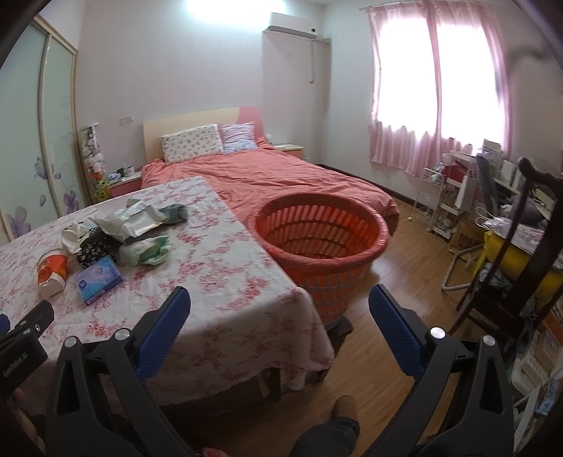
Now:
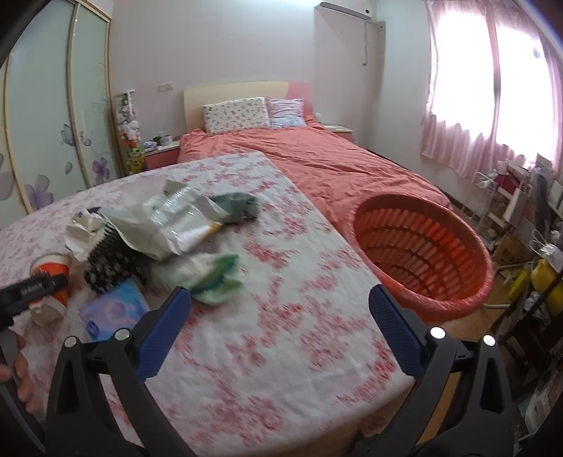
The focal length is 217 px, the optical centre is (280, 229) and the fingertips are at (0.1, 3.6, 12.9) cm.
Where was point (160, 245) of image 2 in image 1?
[124, 232]
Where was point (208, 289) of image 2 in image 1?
[151, 257]
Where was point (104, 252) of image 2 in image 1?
[91, 242]
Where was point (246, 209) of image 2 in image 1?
[179, 214]
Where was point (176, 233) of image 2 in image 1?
[133, 226]
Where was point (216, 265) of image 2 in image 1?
[156, 243]
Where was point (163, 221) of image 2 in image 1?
[126, 218]
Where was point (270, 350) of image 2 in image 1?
[182, 284]
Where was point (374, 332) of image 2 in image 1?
[248, 273]
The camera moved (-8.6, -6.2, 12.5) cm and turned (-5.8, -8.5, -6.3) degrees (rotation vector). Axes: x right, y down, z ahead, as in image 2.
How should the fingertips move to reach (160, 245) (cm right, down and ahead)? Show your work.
In image 1: (124, 232)
Lens distortion: too large to triangulate
Depth by eye: about 16.7 cm
Right of the camera: about -10.4 cm
Down from the camera: about 1.4 cm
From the fingertips = (right, down, depth) - fingertips = (-10.4, 1.4, 16.7) - (0.1, 3.6, 12.9) = (-10.5, -2.2, 3.8) cm
Between the fingers? no
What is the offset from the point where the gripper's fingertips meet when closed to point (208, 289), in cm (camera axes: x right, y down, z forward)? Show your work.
In image 1: (151, 257)
Lens distortion: noticeable, but triangulation still works here
Corrected for the turn = (151, 257) rotated by (5.8, 8.5, 6.3) degrees = (191, 222)
Parallax in y = 222 - 289 = -67 px
Pixels from centre = 222 - 229 = -7 px
Depth = (focal length * move down - pixels from centre * move ahead) / parallax = (217 * (-6.2) - (-7) * 12.5) / (-67) = (-1345.4 - (-87.5)) / (-67) = -1257.9 / (-67) = 18.8 cm
Right of the camera: about -6.7 cm
Down from the camera: about 5.5 cm
From the fingertips = (right, down, depth) - fingertips = (-6.7, 5.5, 18.8) - (0.1, 3.6, 12.9) = (-6.8, 1.9, 5.9) cm
Between the fingers? no
